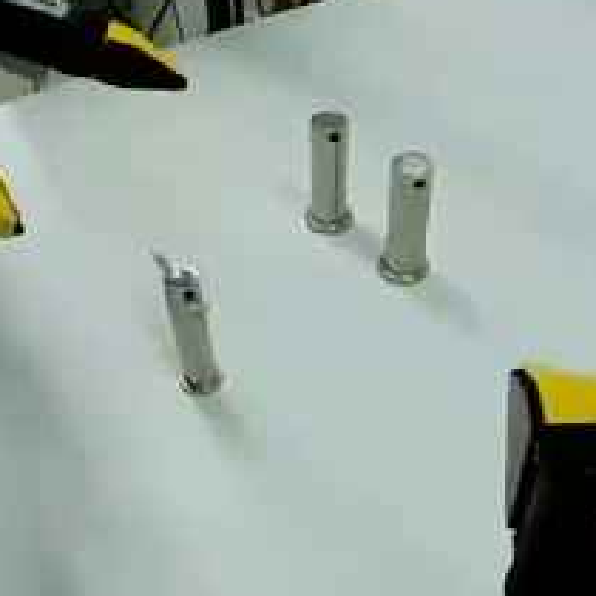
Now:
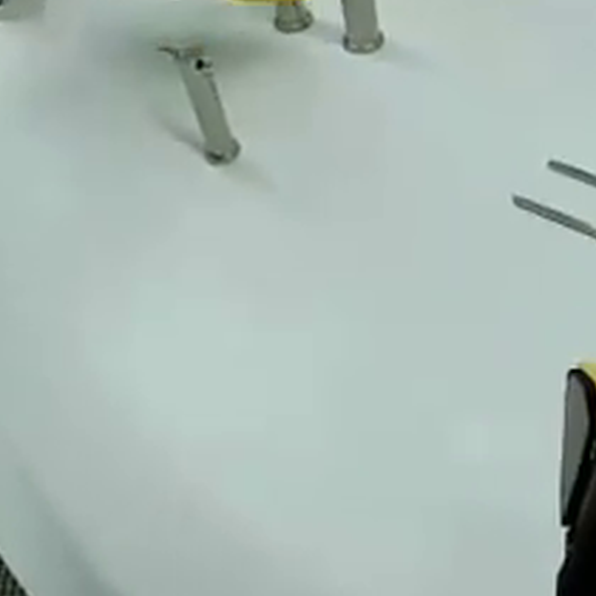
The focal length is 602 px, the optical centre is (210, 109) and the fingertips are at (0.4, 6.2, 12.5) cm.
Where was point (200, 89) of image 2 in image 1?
[185, 320]
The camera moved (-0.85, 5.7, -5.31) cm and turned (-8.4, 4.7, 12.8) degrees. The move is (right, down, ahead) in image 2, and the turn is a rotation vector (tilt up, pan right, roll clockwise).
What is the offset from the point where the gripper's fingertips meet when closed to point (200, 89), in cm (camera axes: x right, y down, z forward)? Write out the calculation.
Match in image 1: (185, 320)
Lens distortion: small
Corrected for the turn = (185, 320) rotated by (8.4, -4.7, -12.8) degrees = (174, 232)
Shift in y = 232 − 89 = 143 px
Pixels from centre = 232 − 109 = 123 px
Depth = (focal length × move down − pixels from centre × move ahead) ÷ shift = (602 × 5.7 − 123 × (-5.31)) ÷ 143 = (3431.4 − (-653.13)) ÷ 143 = 4084.53 ÷ 143 = 28.6 cm
Right of the camera = (x − centre x) × depth ÷ focal length = (200 − 210) × 28.6 ÷ 602 = -0.5 cm
Down from the camera = (y − centre y) × depth ÷ focal length = (89 − 109) × 28.6 ÷ 602 = -1.0 cm
Offset = (right, down, depth) − fingertips = (-0.5, -1.0, 28.6) − (0.4, 6.2, 12.5) = (-0.9, -7.2, 16.1) cm
Would closing now pinch that exact spot? no
